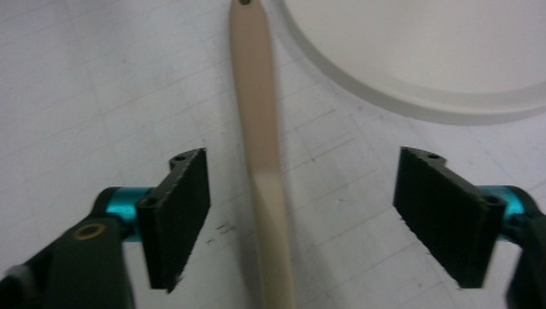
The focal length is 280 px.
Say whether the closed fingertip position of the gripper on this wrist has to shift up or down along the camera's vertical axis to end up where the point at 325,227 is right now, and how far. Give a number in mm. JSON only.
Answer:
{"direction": "down", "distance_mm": 29}

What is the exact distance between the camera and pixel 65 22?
0.599 ft

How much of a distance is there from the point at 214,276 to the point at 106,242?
8.2cm

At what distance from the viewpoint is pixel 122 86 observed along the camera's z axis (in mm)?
166

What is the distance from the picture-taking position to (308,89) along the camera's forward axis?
16.0cm

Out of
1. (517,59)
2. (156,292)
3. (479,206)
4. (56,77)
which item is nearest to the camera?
(479,206)

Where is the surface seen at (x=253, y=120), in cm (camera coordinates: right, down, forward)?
(-1.0, -1.7, 14.0)

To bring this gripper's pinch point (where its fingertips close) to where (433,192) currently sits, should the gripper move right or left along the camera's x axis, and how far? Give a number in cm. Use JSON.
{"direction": "right", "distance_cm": 3.8}

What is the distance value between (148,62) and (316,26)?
103 mm

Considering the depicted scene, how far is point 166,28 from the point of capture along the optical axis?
0.582 feet

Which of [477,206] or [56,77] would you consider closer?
[477,206]

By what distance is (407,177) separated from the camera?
3.64 inches

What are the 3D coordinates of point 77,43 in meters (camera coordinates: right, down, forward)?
(-0.124, -0.071, 0.177)

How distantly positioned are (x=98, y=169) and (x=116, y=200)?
91 millimetres

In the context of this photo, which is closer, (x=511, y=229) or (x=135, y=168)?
(x=511, y=229)

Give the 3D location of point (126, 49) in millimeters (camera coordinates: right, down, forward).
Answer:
(-91, -65, 174)

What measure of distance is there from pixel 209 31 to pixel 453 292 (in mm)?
192

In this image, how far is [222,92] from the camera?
0.16 m

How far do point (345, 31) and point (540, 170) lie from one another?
0.12 m

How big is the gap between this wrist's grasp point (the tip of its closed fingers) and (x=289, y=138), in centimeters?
4.2

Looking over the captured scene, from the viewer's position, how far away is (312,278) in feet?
0.42

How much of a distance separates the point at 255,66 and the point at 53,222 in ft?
0.43

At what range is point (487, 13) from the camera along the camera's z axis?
0.16 meters

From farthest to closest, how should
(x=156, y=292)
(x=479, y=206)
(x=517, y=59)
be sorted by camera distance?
(x=517, y=59), (x=156, y=292), (x=479, y=206)

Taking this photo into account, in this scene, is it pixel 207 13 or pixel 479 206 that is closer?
pixel 479 206

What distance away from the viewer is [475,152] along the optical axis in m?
0.14

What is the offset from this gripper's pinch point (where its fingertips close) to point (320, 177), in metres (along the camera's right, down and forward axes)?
(0.015, 0.005, 0.032)
